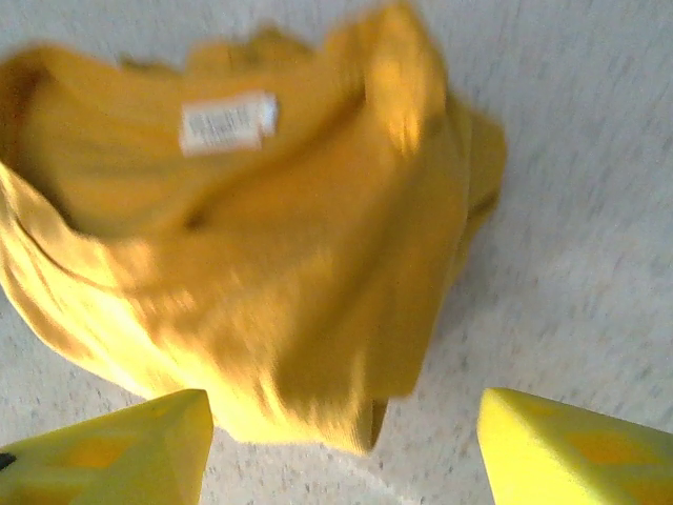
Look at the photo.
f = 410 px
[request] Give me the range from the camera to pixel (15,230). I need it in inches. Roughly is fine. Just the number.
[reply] 7
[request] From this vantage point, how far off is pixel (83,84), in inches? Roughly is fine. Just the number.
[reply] 7
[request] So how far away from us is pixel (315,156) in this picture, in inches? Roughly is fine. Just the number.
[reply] 5
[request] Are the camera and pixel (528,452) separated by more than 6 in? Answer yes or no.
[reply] no
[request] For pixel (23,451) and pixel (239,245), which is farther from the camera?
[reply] pixel (239,245)
